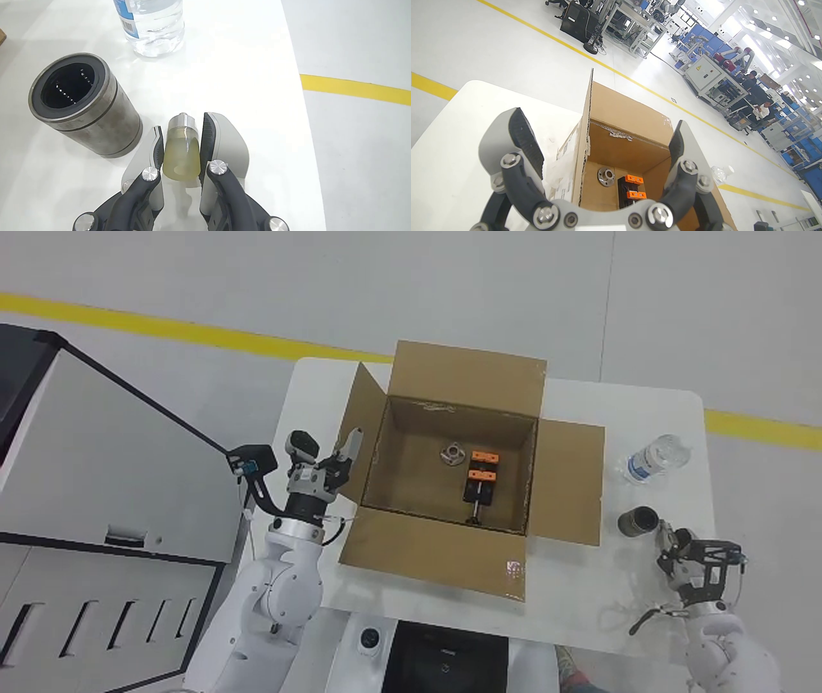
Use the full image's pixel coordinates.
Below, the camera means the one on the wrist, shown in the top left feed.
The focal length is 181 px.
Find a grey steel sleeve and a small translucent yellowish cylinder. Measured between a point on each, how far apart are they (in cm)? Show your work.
Grey steel sleeve: pixel (96, 109), depth ≈ 10.9 cm
Small translucent yellowish cylinder: pixel (181, 158), depth ≈ 10.4 cm
Difference across the image ≈ 5.9 cm
Depth difference = 10.9 - 10.4 = 0.5 cm
Total distance = √(difference across the image² + depth difference²) = √(5.9² + 0.5²) = 5.9 cm
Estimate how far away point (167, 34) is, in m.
0.188
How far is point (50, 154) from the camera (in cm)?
16.7
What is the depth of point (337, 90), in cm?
89.7
